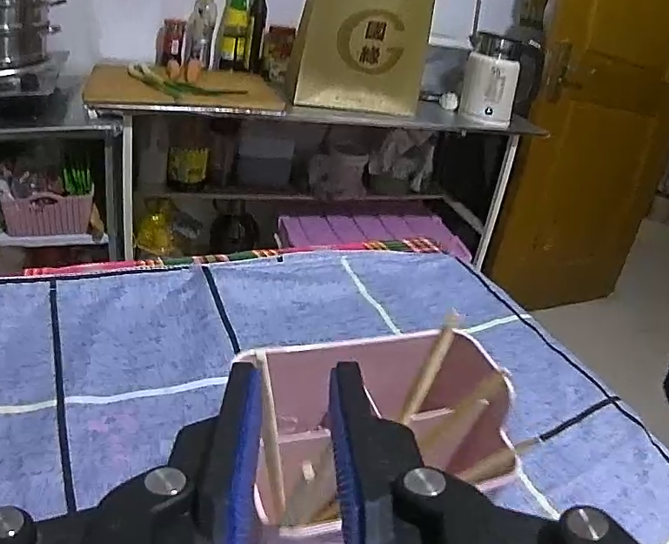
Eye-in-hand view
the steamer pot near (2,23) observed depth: 913 mm
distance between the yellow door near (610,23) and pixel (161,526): 1770 mm
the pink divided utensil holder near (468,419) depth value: 301 mm
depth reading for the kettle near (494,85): 1273 mm
